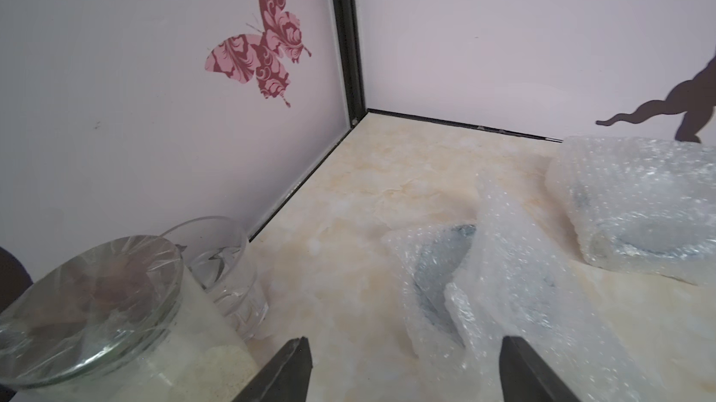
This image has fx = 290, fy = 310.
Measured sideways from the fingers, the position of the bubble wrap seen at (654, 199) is 24.0 centimeters to the right.
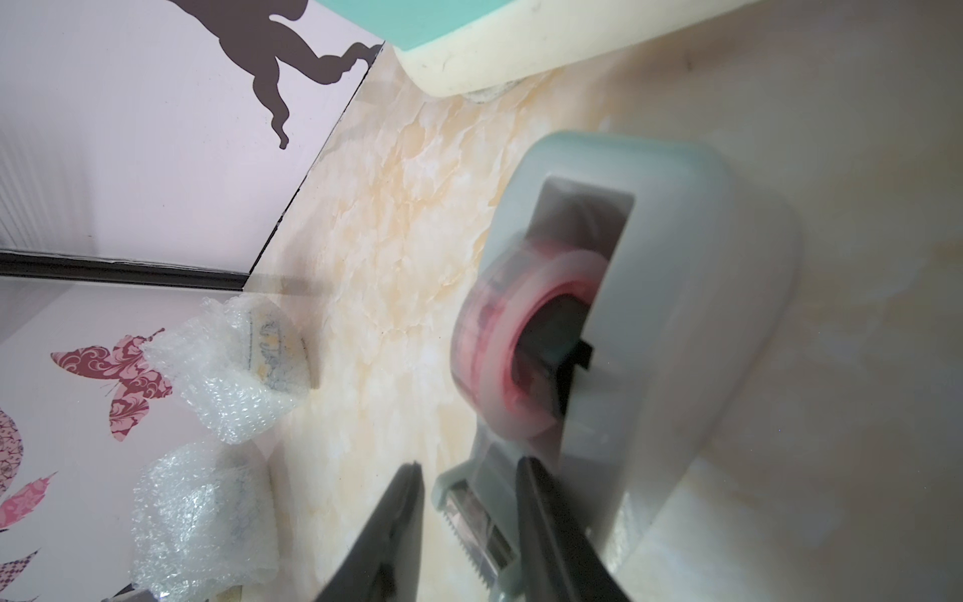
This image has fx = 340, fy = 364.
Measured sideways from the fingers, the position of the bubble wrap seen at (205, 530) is 27.9 centimeters to the left.
